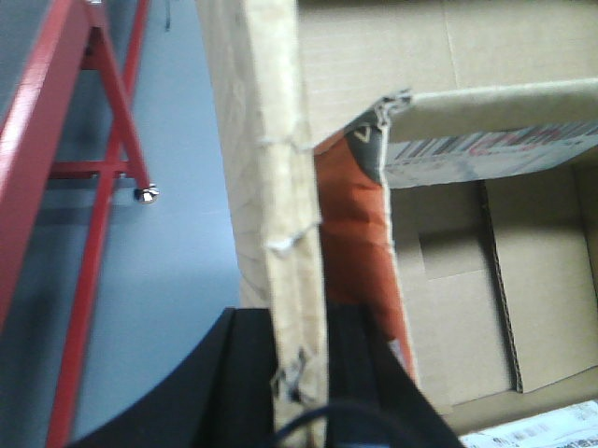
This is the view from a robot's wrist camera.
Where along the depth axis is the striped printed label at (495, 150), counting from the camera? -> 222 mm
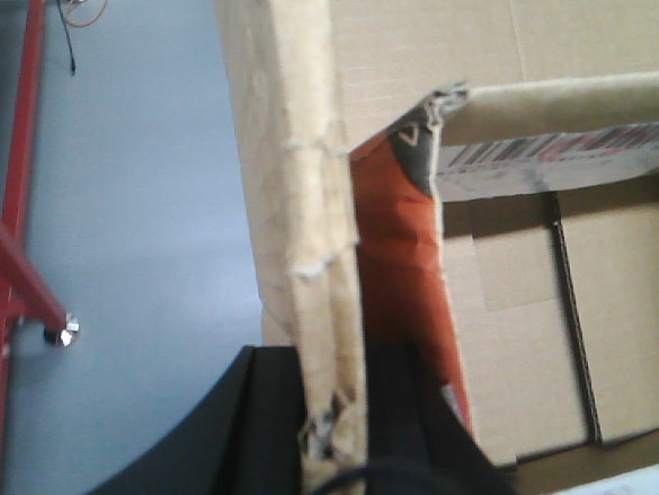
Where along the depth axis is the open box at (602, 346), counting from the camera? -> 305 mm
